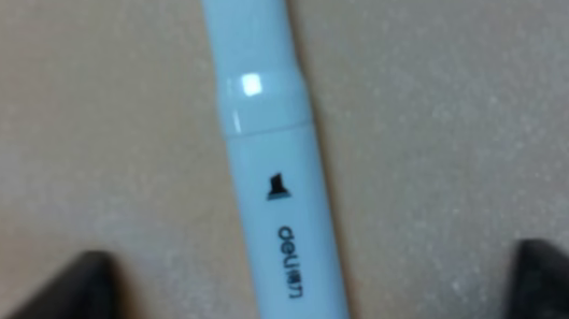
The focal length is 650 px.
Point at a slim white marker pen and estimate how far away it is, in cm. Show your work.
Pixel: (265, 110)
Edge pixels: (229, 156), (316, 138)
Span in pixels = √((316 - 229)² + (156 - 138)²) = 89 px
Real span ≈ 1.4 cm
Distance = focal length · real span / span in pixels = 650 · 1.4 / 89 = 10.2 cm
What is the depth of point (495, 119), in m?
0.117
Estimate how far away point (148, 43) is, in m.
0.114
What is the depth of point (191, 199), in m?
0.117
